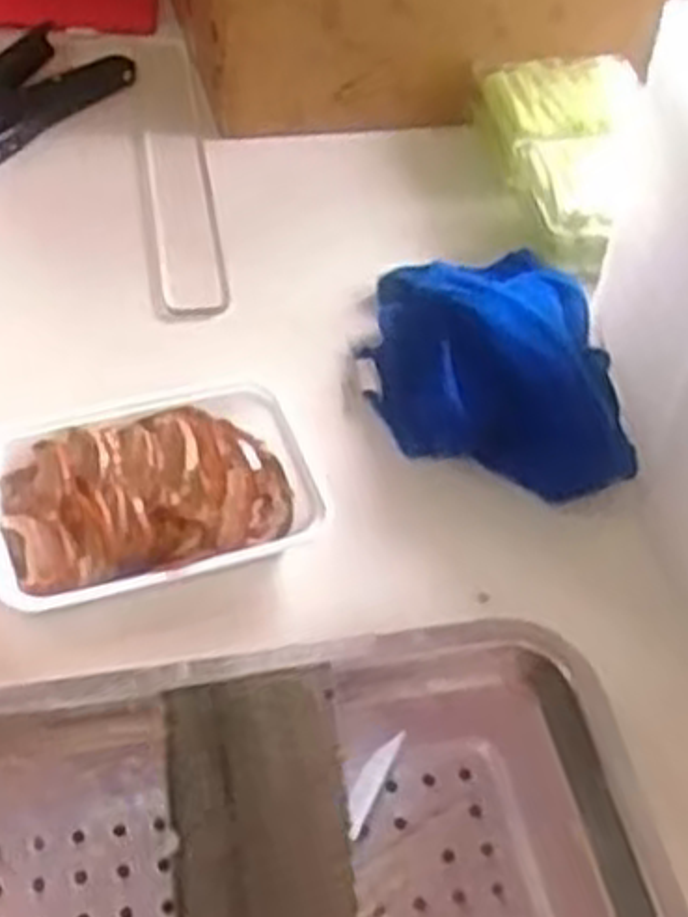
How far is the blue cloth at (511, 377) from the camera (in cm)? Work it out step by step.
Endpoints: (353, 358), (608, 358)
Real size ≈ 14.3 cm
Size in the image = 608 − 353 = 255 px
Focal length ≈ 1300 px
Depth = focal length × real size ÷ size in the image = 1300 × 14.3 ÷ 255 = 72.9 cm
